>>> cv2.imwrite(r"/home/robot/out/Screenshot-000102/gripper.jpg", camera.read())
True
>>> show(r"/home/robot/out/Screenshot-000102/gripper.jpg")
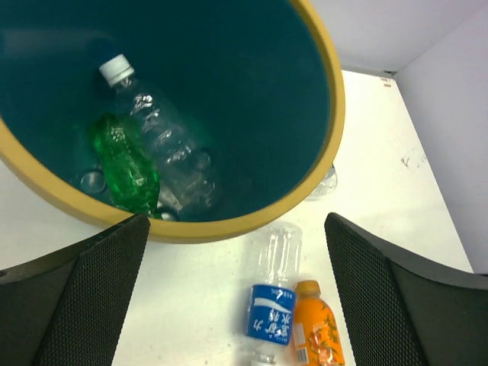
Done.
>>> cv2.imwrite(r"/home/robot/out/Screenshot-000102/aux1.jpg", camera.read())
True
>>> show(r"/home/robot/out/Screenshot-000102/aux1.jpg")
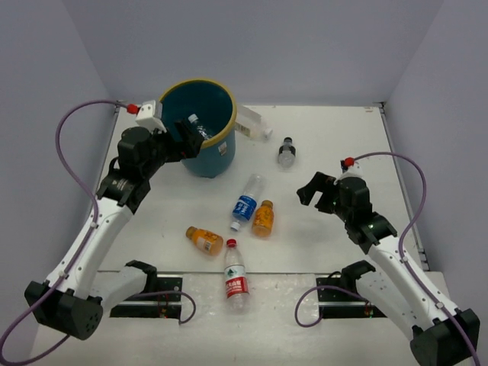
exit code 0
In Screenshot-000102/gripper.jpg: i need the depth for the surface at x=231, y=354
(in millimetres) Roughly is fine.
399
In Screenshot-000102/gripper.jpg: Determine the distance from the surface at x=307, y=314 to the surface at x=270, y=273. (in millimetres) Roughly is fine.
83
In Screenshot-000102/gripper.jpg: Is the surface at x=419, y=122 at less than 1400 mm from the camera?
yes
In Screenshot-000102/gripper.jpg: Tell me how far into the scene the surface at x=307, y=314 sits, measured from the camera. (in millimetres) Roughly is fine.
414
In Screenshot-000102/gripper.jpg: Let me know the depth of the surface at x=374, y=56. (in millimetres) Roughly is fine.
773
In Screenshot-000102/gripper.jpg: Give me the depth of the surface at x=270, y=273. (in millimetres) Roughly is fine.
465
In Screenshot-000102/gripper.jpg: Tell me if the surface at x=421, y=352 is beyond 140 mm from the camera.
no
